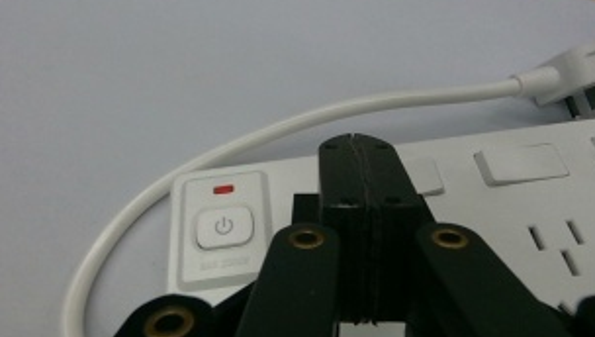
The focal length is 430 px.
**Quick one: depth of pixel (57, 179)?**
18.5 centimetres, roughly.

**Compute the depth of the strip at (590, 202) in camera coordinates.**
That's 13.4 centimetres.

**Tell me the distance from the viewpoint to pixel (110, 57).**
The depth is 22.6 centimetres.

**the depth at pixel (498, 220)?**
I'd say 13.3 centimetres.

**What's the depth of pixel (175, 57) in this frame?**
Around 22.2 centimetres.

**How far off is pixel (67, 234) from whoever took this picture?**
Close to 17.1 centimetres.

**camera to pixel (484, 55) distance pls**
I'd say 21.0 centimetres.

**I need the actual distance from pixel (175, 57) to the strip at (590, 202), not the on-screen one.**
Roughly 19.4 centimetres in a straight line.

